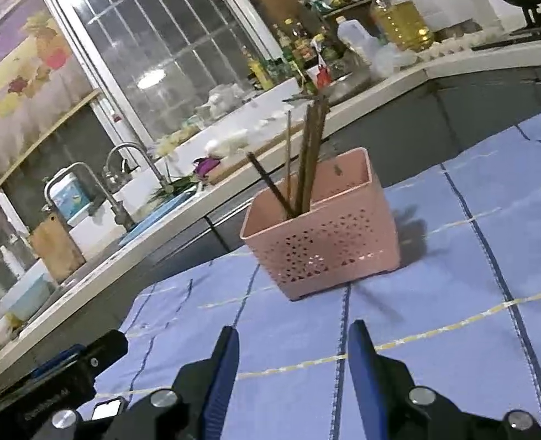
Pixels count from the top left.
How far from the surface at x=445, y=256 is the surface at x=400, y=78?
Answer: My estimate is 71.3 cm.
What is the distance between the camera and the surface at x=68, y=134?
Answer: 129.5 cm or so.
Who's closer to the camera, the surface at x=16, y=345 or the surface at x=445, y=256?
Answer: Closer: the surface at x=445, y=256
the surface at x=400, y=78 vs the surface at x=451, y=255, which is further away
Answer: The surface at x=400, y=78, I'd say.
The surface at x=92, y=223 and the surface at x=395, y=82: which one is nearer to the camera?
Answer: Pretty sure it's the surface at x=395, y=82.
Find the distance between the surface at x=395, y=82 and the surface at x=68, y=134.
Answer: It's about 132.2 cm.
